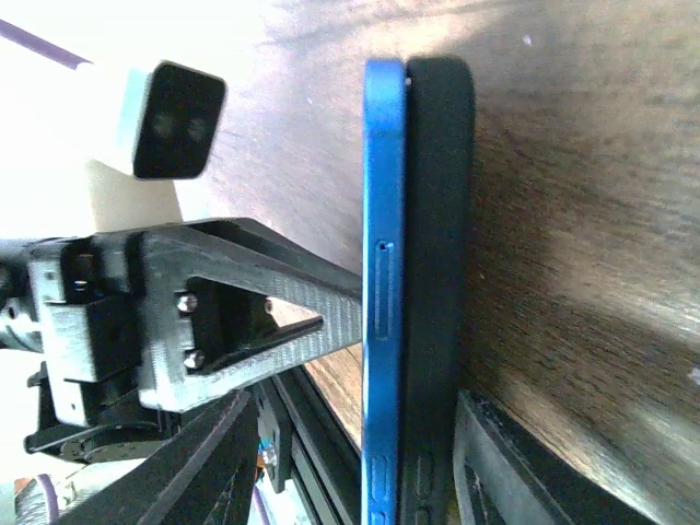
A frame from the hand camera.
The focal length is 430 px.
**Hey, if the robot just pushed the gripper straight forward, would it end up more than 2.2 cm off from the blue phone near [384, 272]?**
yes

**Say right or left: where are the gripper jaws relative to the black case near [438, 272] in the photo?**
left

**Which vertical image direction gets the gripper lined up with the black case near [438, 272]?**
up

